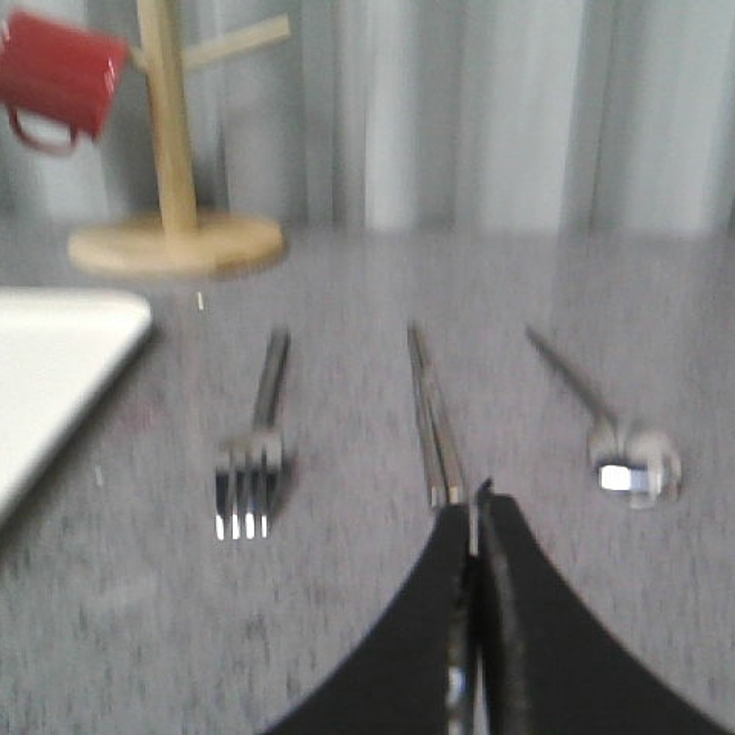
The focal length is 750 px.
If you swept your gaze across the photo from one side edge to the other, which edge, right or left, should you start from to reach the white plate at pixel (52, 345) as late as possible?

right

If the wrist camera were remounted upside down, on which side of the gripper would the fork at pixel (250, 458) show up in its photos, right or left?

right

